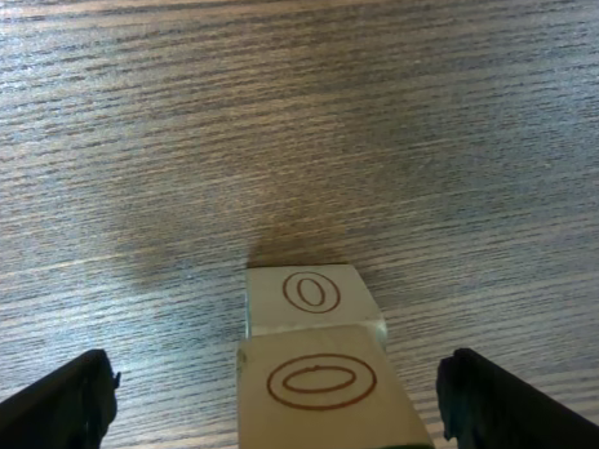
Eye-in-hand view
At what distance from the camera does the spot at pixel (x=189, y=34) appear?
9.4 centimeters
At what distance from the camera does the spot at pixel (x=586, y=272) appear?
13.5 centimeters
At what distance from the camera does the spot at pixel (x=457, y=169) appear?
11.6 centimeters
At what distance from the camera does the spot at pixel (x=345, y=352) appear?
8.3 centimeters
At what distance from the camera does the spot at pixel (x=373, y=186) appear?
11.4 centimeters
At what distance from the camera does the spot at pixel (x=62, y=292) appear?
11.0 centimeters
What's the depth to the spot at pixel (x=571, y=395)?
15.4 centimeters
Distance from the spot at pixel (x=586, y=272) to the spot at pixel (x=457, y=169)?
6.0 centimeters
